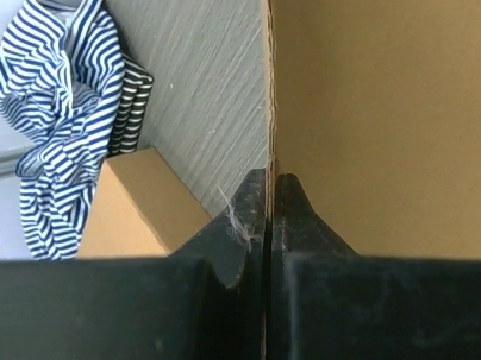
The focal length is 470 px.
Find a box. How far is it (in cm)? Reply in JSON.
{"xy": [145, 213], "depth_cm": 43.7}
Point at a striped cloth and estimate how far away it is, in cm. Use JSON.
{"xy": [58, 76], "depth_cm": 46.2}
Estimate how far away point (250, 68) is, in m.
0.395
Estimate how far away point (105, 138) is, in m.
0.475
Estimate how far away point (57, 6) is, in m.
0.521
